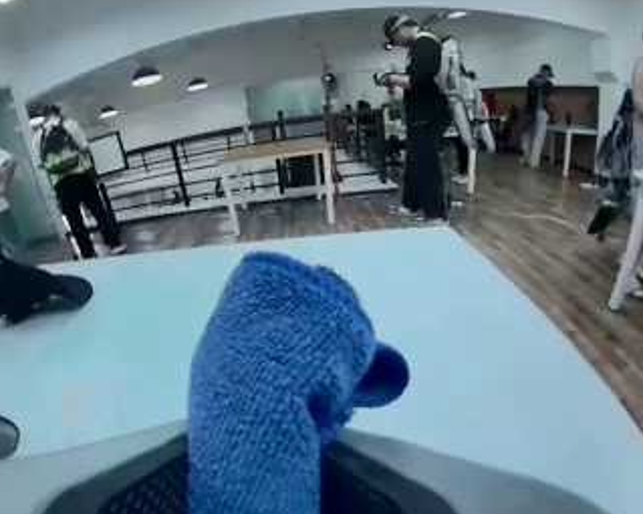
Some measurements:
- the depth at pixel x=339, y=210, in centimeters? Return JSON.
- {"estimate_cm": 319.2}
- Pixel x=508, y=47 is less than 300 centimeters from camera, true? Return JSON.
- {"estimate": false}
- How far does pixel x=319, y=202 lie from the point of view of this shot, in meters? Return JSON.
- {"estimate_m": 3.501}
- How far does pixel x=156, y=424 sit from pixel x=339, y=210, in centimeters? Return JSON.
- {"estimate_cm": 304.2}
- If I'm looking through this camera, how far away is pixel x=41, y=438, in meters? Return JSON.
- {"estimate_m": 0.201}
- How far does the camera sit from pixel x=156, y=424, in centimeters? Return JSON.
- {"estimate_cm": 23.9}
